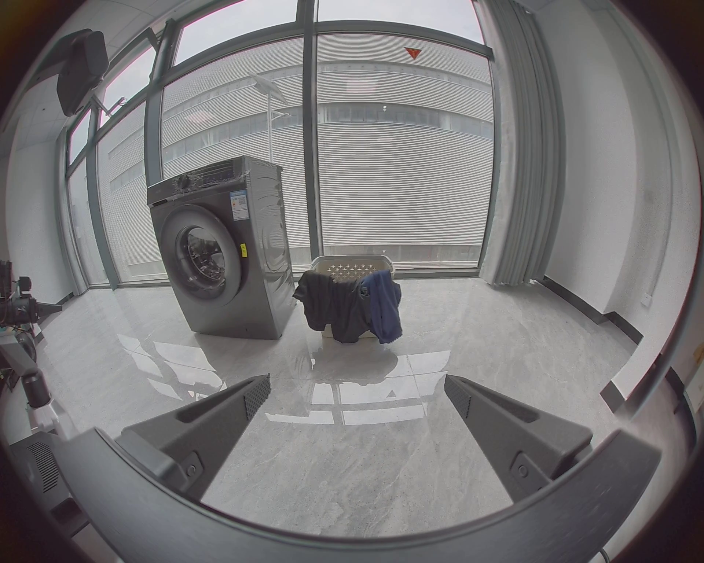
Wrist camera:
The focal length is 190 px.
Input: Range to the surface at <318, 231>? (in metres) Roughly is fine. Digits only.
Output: 1.31
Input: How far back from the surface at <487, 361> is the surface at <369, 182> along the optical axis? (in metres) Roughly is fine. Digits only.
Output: 0.58
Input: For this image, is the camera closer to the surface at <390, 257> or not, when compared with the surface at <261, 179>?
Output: Nope.
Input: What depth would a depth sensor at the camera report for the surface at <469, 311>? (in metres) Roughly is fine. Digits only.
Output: 1.08
